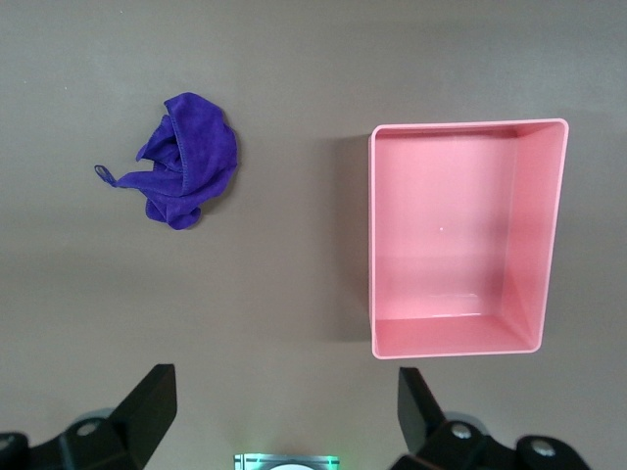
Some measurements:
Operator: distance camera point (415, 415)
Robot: 4.7 inches
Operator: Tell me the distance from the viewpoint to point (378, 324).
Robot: 24.3 inches
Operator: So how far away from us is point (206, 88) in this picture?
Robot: 21.3 inches
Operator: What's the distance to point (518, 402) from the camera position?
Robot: 26.7 inches
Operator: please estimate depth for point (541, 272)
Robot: 20.6 inches
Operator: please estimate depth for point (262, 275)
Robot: 24.2 inches
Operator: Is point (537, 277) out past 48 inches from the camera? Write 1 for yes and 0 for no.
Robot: 0
